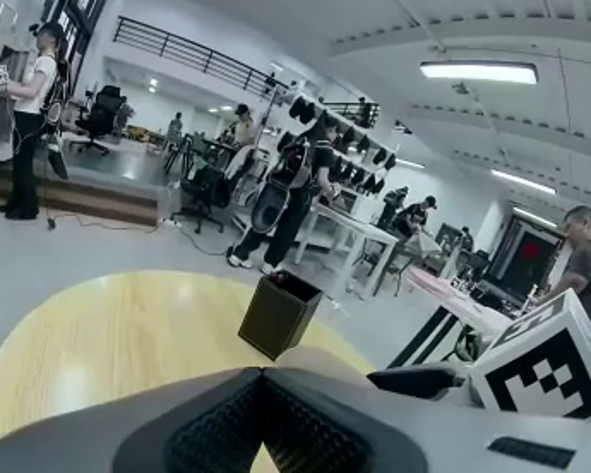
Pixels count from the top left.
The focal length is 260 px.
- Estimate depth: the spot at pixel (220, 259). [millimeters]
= 2378
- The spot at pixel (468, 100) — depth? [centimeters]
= 310.7
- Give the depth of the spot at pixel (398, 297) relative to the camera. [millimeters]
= 3449
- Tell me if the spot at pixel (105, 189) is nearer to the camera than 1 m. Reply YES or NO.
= NO
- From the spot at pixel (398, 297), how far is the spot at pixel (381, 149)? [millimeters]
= 2106
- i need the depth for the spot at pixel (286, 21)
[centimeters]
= 281.5
